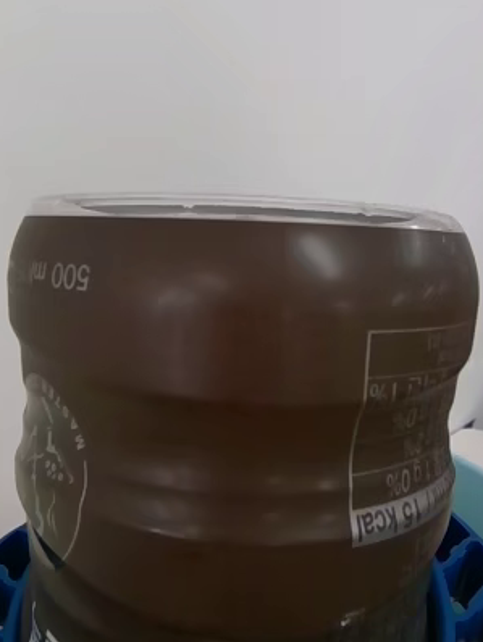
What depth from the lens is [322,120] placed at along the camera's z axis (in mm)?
407

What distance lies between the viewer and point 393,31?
1.357 ft

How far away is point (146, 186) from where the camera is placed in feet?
1.106

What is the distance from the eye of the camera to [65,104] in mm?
286

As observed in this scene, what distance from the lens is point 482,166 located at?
579 mm

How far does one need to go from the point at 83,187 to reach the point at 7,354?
0.310 ft

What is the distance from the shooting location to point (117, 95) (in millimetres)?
302

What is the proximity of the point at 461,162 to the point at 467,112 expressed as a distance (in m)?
0.045

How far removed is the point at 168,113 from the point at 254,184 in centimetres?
8.4

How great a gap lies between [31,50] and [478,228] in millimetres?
492

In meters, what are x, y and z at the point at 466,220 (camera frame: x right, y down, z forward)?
(0.214, -0.096, 0.605)

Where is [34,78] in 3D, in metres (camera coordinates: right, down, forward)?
(-0.090, -0.106, 0.271)

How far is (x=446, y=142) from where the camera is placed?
1.705 feet

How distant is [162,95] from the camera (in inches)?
12.55

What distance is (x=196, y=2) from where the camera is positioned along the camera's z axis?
308 mm

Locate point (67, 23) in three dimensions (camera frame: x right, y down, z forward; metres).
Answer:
(-0.075, -0.129, 0.270)
